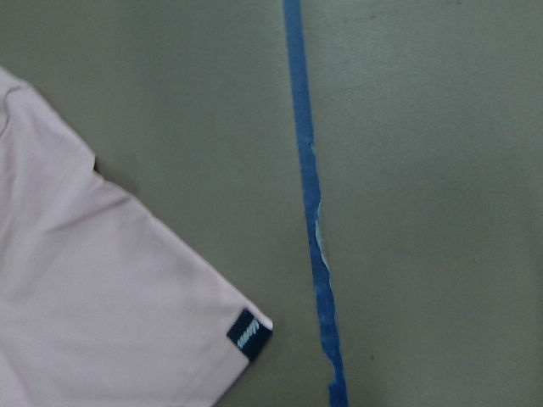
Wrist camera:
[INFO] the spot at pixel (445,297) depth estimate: 20.9 centimetres
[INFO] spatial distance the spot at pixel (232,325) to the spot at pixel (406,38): 19.1 centimetres
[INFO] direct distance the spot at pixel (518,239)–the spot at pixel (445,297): 4.9 centimetres
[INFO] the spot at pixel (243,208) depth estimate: 22.8 centimetres
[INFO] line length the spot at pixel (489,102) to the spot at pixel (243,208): 14.8 centimetres
